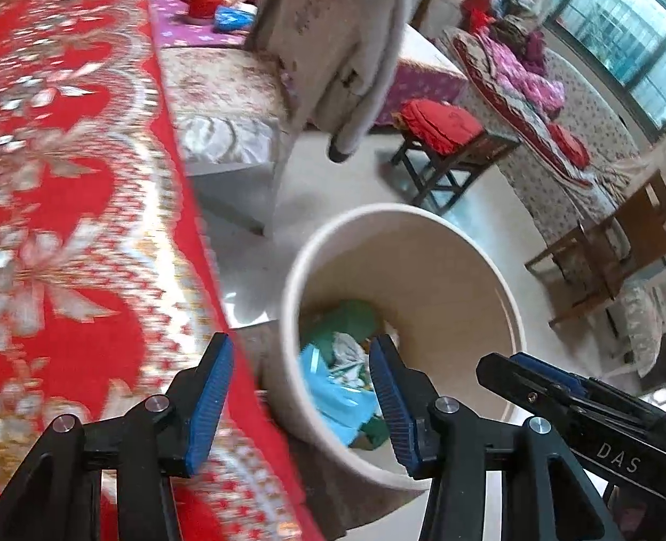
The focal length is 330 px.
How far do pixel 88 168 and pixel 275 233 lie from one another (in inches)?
37.03

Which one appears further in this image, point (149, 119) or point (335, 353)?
point (335, 353)

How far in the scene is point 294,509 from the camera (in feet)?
0.48

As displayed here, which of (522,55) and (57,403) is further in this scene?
(522,55)

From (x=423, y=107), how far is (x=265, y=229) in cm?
81.7

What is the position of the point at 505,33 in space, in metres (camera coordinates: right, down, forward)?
(1.308, -1.687, 1.689)

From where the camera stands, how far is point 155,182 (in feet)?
0.62

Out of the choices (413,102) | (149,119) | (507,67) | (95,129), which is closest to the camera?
(95,129)

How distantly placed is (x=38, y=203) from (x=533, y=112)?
98.38 inches

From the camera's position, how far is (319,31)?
0.56m

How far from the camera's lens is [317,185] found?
1277mm

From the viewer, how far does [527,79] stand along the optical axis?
5.752 feet

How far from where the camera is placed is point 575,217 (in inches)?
61.46

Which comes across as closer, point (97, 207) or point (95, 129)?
point (97, 207)

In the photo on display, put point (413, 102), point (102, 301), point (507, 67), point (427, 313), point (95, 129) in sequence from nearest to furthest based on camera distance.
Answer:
point (102, 301)
point (95, 129)
point (427, 313)
point (413, 102)
point (507, 67)

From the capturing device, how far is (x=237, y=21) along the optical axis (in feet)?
2.77

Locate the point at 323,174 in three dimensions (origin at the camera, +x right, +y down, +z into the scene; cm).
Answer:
(-3.7, -39.6, 131.8)

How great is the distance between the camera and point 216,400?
92 millimetres

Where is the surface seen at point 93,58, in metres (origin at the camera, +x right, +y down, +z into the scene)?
(-0.240, -0.220, 0.217)

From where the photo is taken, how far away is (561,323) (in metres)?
1.53

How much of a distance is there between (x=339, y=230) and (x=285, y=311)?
99 mm

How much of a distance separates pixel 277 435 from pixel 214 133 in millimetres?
631

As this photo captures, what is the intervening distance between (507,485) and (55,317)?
0.21m
